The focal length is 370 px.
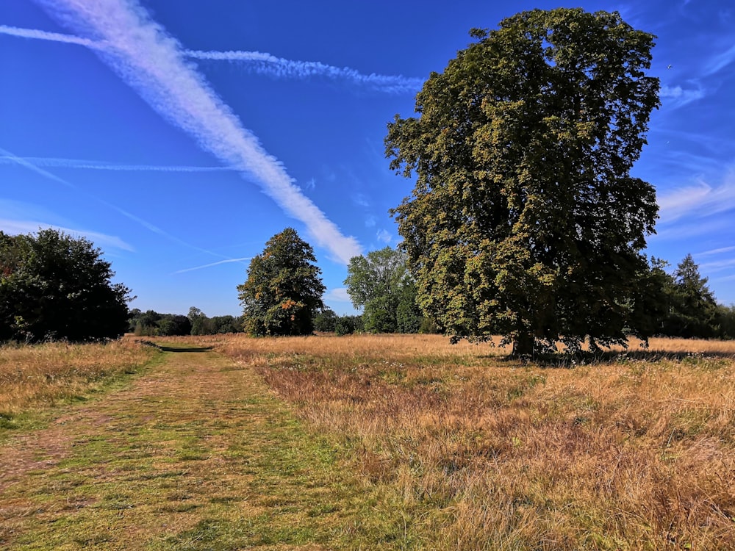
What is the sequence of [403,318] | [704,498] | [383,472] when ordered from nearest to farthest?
[704,498], [383,472], [403,318]

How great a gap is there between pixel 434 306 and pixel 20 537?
14.8 meters

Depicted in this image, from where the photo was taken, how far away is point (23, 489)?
13.5ft

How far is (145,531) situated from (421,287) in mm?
14694

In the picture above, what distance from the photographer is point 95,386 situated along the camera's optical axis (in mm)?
10922

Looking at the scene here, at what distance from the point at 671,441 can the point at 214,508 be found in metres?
6.20

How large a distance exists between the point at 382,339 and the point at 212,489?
3084 cm

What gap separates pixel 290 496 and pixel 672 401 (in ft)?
22.9

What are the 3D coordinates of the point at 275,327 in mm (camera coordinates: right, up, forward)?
(-10748, -6086, 43062)

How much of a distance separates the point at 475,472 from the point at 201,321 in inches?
3288

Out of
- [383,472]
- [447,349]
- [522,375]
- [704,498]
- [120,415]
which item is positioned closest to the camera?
[704,498]

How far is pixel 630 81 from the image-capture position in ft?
51.0

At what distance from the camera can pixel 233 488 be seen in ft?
14.0

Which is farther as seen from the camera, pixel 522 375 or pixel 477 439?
pixel 522 375

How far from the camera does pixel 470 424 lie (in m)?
6.23

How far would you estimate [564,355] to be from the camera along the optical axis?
17.0 metres

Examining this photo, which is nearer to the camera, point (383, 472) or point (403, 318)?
point (383, 472)

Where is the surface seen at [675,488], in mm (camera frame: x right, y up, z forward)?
(3049, -2104, 3625)

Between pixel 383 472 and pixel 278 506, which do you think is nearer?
pixel 278 506

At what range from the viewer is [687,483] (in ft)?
12.1

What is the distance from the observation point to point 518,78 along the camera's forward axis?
15.4m

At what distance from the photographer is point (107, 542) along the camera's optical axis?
10.1 ft

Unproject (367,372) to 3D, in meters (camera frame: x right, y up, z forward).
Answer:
(0.01, -3.66, 13.77)
